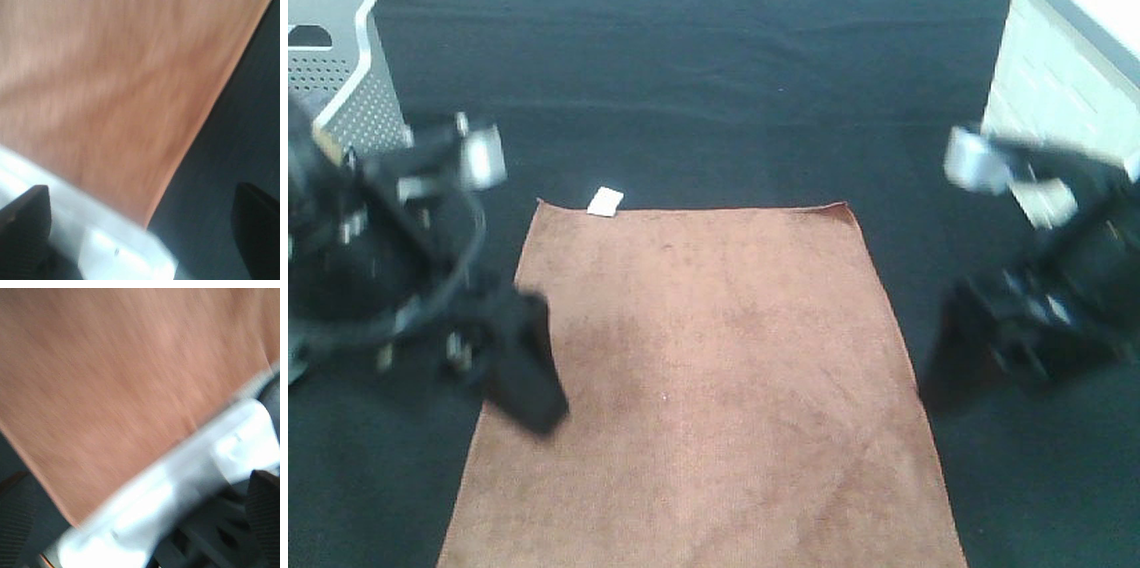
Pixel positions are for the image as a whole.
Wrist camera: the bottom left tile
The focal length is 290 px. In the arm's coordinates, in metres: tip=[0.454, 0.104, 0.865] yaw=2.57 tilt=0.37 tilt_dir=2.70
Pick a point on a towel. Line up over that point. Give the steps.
Towel: at (113, 376)
Where the gripper would land: (81, 407)
Error right in the picture ~ 0.027 m
Error up in the picture ~ 0.025 m
Picture right, in the arm's axes = (cos(yaw), sin(yaw)) = (cos(2.57), sin(2.57)) = (-0.841, 0.541)
Picture up, in the arm's axes = (-sin(yaw), cos(yaw)) = (-0.541, -0.841)
Move = error right * picture right + error up * picture up = 0.027 * (-0.841, 0.541) + 0.025 * (-0.541, -0.841) = (-0.036, -0.006) m
Goal = tip + move = (0.454, 0.104) + (-0.036, -0.006) = (0.418, 0.098) m
Length of the move = sqrt((-0.036)**2 + (-0.006)**2) = 0.036 m
Already lined up (within 0.02 m)? 0.036 >= 0.02, so no
